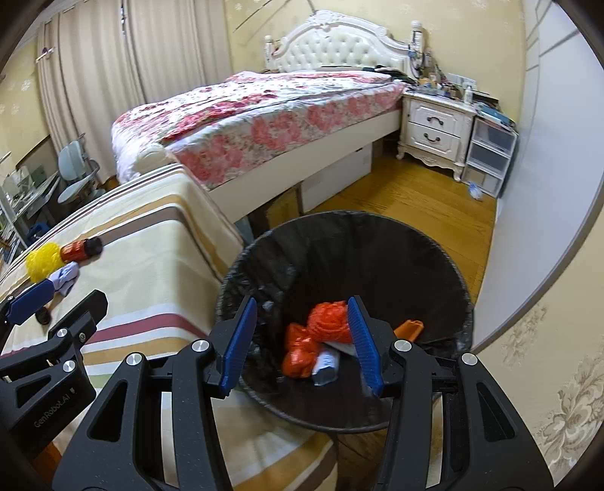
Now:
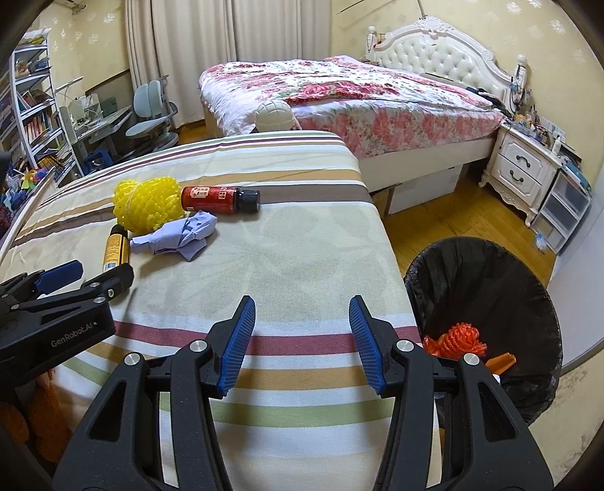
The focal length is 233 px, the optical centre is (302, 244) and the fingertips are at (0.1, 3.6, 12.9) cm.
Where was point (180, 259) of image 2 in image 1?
[62, 296]
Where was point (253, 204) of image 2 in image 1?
[93, 248]
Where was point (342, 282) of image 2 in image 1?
[129, 289]
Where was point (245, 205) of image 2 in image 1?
[91, 250]
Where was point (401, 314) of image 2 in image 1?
[158, 304]
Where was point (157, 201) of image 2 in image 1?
[46, 260]
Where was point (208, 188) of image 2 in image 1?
[72, 244]
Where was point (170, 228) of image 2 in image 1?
[53, 276]
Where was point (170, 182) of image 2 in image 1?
[50, 247]
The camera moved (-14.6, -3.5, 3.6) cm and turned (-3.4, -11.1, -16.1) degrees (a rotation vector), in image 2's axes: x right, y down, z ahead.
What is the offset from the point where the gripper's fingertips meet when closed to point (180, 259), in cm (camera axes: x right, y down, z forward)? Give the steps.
In image 1: (62, 296)
Lens distortion: too large to triangulate
Estimated depth: about 16.3 cm
Right of the camera: about -9.5 cm
Down from the camera: about 1.2 cm
Offset = (right, down, depth) - fingertips = (-9.5, 1.2, 16.3) - (0.1, 3.6, 12.9) = (-9.6, -2.4, 3.4) cm
Is that point where the fingertips would close? no
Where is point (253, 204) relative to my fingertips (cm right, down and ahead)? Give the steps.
In image 1: (93, 248)
Lens distortion: too large to triangulate
Estimated depth: about 18.9 cm
Right of the camera = (x - centre x) * depth / focal length = (253 - 302) * 18.9 / 233 = -4.0 cm
Down from the camera = (y - centre y) * depth / focal length = (204 - 244) * 18.9 / 233 = -3.2 cm
Offset = (right, down, depth) - fingertips = (-4.0, -3.2, 18.9) - (0.1, 3.6, 12.9) = (-4.1, -6.8, 6.0) cm
Is that point where the fingertips would close? no
